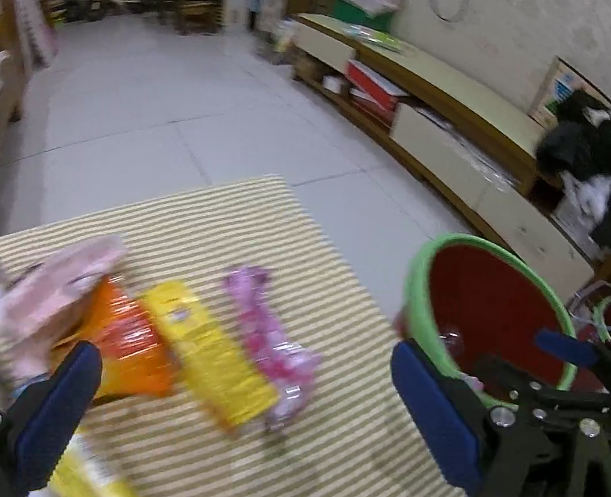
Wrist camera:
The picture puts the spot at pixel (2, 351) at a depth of 0.8 feet.
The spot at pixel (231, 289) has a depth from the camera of 1.0 feet.
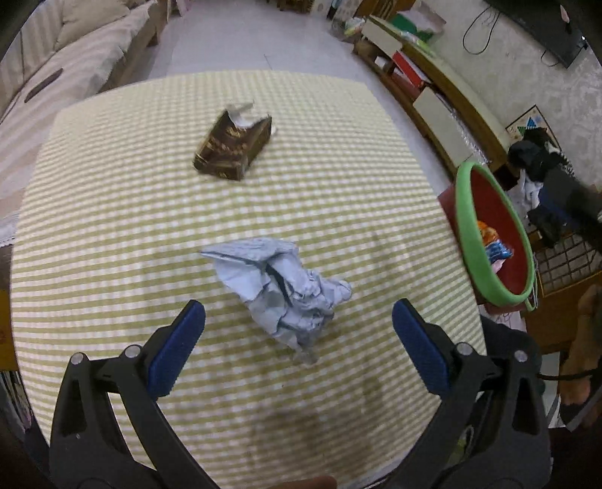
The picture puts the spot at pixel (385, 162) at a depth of 0.9 feet.
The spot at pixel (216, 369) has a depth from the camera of 0.4 feet.
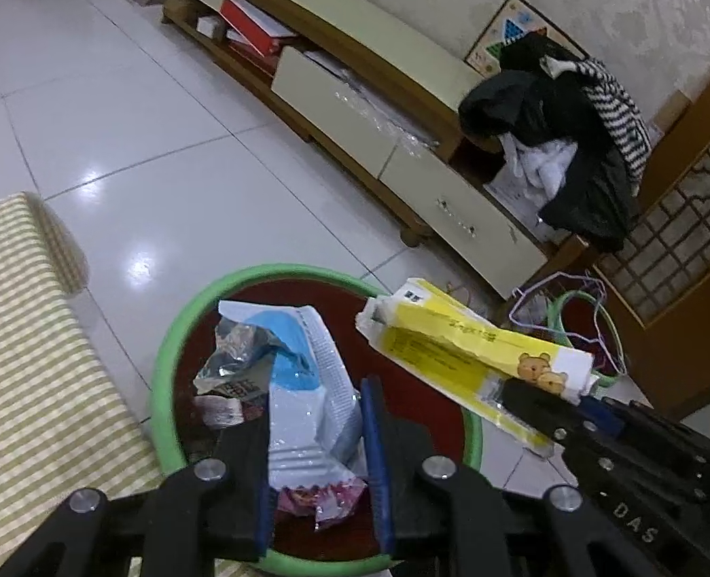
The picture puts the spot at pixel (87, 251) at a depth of 2.5 feet.
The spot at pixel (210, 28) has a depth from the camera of 4.2 feet.
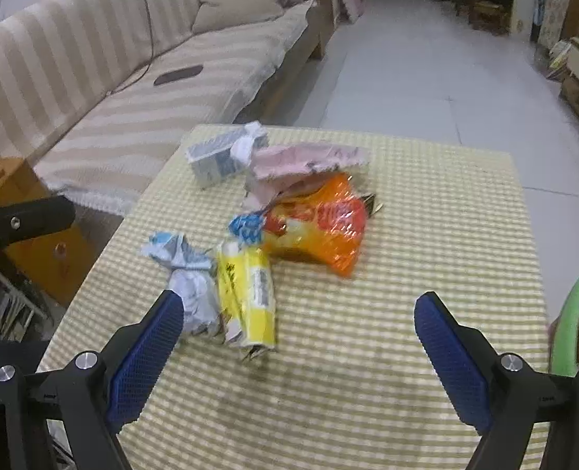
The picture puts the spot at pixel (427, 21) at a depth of 7.4 feet.
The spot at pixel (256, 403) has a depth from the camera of 0.8 feet.
